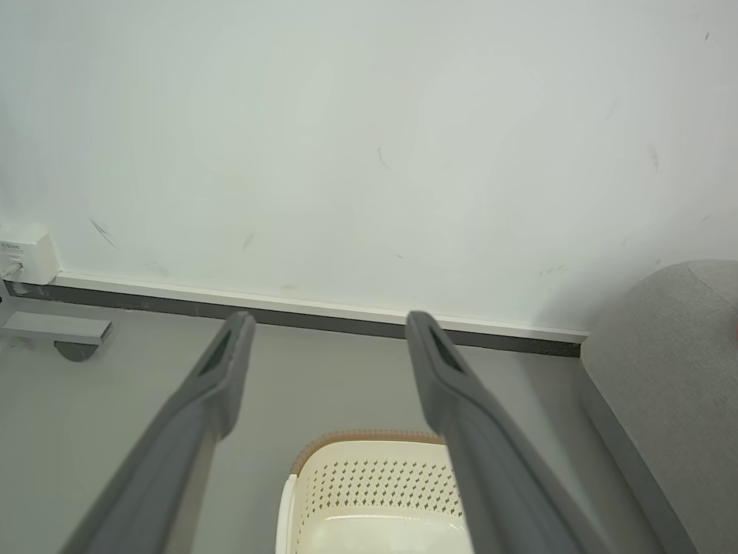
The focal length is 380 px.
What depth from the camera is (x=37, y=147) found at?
21.12 inches

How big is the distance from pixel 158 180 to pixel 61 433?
0.423 meters

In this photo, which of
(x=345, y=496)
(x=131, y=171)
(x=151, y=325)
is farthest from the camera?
(x=151, y=325)

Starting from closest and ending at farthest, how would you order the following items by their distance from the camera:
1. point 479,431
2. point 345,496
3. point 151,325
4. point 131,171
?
point 479,431, point 345,496, point 131,171, point 151,325

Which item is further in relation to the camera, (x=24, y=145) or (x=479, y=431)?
(x=24, y=145)

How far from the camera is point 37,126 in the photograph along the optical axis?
0.520 metres

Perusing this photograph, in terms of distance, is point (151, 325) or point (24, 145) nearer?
point (24, 145)

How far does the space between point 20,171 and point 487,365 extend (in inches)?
36.96

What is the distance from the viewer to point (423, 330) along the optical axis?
0.100 m

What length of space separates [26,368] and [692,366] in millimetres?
1001

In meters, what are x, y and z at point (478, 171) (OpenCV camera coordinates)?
(0.173, -0.168, 0.634)

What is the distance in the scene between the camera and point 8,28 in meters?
0.449

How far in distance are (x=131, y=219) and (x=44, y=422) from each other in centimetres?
35.6

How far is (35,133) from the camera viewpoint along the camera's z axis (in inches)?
20.69

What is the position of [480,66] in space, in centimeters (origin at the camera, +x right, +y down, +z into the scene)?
(15.2, -29.2, 54.9)

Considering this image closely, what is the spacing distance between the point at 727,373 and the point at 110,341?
0.927 metres

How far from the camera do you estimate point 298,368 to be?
69.5 cm

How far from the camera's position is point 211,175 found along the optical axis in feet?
1.947

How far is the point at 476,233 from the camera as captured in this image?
69.8 cm

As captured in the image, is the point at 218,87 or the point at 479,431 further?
the point at 218,87

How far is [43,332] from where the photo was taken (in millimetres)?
541

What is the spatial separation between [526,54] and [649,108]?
0.216 meters

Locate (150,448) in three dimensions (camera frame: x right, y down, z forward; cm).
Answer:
(-3.8, 3.0, 6.0)
